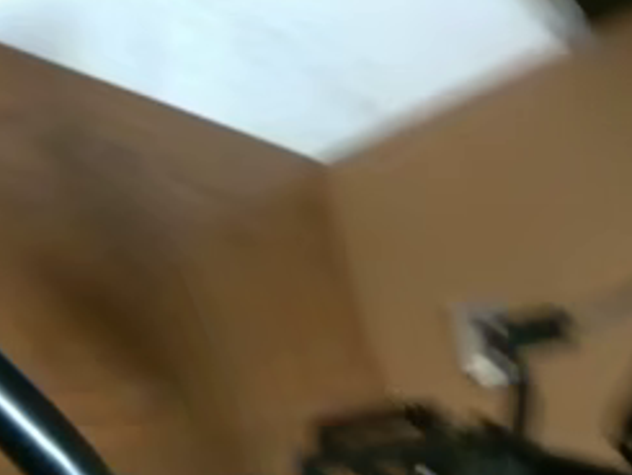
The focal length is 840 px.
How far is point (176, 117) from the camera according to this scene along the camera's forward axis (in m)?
0.91

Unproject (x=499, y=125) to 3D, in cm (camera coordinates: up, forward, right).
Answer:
(14.3, 111.2, 22.6)

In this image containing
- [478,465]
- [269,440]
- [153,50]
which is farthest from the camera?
[269,440]

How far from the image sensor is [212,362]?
808 millimetres

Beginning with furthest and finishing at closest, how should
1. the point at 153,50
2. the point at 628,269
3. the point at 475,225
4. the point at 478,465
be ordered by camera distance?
the point at 475,225 > the point at 628,269 > the point at 153,50 > the point at 478,465

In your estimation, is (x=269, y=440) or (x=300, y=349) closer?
(x=269, y=440)

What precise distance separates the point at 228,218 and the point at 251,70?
0.16 m

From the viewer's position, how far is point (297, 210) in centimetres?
110.3

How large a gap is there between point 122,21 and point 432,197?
54.5 centimetres

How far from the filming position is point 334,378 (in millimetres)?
1023

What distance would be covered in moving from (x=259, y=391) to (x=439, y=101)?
1.613 feet

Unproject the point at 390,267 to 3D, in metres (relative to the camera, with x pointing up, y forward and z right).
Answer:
(-0.040, 1.160, 0.095)

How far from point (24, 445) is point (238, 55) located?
0.81m

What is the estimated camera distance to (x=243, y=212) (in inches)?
38.14

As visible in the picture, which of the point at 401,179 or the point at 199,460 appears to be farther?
the point at 401,179

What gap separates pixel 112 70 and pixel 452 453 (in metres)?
0.54

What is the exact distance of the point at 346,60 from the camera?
94.9 centimetres

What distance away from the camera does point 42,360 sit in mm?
605

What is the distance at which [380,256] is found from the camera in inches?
45.94

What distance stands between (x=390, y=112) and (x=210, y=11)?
431 mm

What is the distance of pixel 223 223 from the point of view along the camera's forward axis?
0.92 metres

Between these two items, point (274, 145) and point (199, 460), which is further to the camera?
point (274, 145)

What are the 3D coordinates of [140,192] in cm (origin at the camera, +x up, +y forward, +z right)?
(4.4, 79.9, -17.1)
